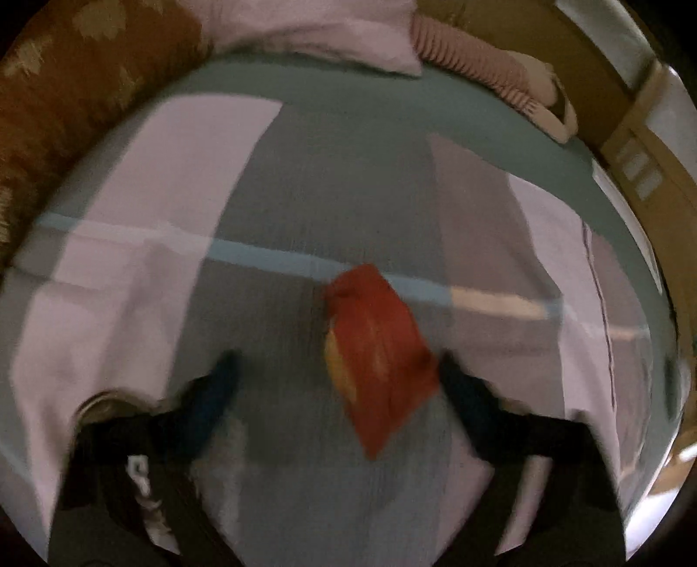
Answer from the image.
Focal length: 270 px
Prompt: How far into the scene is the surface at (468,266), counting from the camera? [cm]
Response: 18.1 cm

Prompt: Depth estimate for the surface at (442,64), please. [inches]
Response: 18.4 in

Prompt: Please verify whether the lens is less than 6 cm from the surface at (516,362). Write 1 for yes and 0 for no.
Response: 0

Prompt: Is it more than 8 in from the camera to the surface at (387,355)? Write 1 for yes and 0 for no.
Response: 0

